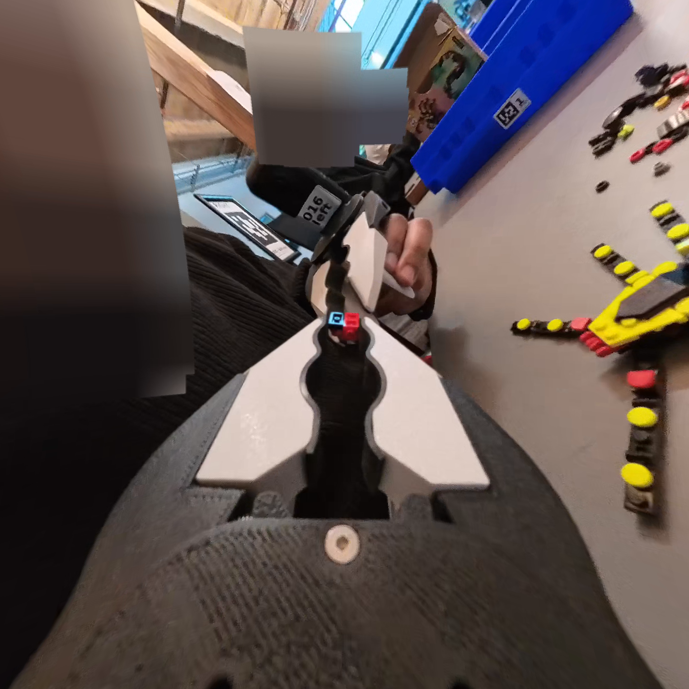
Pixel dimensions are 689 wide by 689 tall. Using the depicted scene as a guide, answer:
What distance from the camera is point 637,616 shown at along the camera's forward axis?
9.5cm

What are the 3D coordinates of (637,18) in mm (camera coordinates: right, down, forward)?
(329, -367, 325)

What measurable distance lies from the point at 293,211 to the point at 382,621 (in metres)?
0.278

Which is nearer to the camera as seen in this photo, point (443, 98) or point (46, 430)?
point (46, 430)

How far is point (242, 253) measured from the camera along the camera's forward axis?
385mm

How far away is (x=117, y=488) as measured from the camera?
16.3 cm

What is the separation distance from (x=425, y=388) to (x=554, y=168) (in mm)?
341

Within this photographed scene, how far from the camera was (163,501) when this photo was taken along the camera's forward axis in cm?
6.0

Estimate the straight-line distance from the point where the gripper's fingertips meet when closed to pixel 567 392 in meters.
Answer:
0.127

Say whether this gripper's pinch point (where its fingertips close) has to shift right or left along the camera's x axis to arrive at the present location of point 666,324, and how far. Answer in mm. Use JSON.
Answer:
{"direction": "right", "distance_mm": 131}

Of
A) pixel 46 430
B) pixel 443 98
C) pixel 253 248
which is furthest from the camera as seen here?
pixel 253 248

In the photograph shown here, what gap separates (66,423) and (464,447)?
211mm

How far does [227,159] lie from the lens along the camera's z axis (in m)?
4.577

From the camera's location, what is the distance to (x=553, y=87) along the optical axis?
400 mm

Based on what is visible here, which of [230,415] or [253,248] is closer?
[230,415]

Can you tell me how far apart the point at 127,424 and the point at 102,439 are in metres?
0.014

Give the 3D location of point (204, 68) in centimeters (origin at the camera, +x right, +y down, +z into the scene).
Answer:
(-79.7, -156.9, 164.4)

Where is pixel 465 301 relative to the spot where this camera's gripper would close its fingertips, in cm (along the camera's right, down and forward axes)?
(12.4, -3.0, 14.4)

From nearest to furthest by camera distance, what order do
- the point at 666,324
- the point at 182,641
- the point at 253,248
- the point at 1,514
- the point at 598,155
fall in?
1. the point at 182,641
2. the point at 666,324
3. the point at 1,514
4. the point at 598,155
5. the point at 253,248

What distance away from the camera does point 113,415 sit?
0.582 feet

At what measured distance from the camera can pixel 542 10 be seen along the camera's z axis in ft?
1.140

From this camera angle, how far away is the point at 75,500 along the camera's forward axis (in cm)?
15.3

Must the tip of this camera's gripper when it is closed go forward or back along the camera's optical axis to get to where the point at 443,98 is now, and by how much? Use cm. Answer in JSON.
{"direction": "forward", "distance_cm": 35.4}

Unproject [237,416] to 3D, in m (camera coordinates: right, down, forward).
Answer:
(-0.029, 0.020, 0.079)

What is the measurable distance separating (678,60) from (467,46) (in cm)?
33.4

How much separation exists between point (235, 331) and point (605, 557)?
27.6 centimetres
